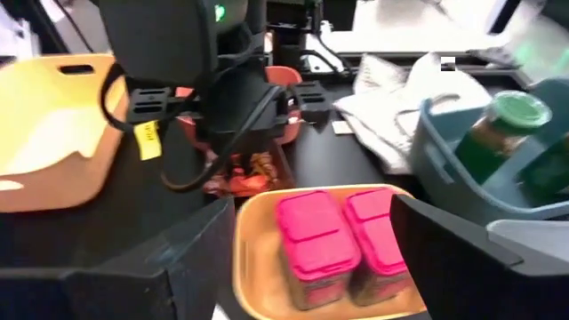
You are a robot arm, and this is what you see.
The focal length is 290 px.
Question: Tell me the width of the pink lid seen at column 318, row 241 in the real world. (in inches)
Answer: 1.9 in.

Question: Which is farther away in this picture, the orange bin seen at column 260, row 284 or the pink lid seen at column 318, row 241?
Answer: The orange bin.

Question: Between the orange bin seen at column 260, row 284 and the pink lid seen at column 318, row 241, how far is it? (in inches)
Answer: 3.6 in.

